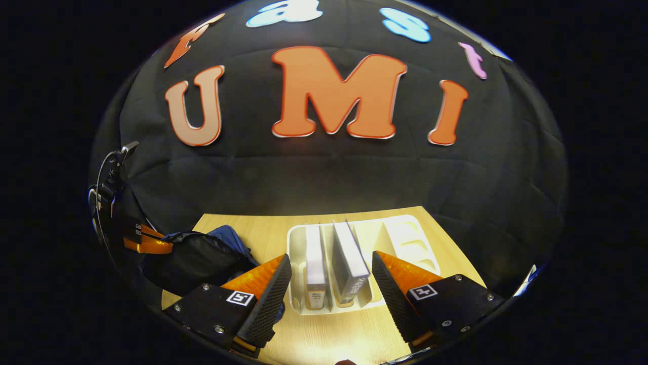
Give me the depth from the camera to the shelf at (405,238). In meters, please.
0.374 m
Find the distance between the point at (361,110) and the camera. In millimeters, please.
397 mm
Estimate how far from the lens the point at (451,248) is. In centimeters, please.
47.6 cm
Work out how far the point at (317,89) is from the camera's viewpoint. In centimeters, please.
34.7 cm
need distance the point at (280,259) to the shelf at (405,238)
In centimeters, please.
35.9 cm
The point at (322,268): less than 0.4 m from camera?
yes
